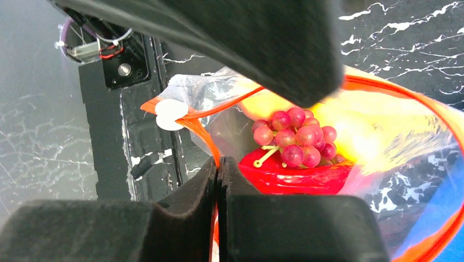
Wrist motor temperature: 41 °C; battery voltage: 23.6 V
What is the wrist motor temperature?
41 °C

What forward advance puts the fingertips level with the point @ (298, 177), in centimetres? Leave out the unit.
1.3

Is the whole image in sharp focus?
No, the dark gripper part close to the camera at the top looks blurry.

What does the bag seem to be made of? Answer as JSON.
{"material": "plastic"}

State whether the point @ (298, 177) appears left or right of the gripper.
right

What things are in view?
There are red grapes in an open plastic bag with an orange edge, dark gripper parts, and a black marbled surface.

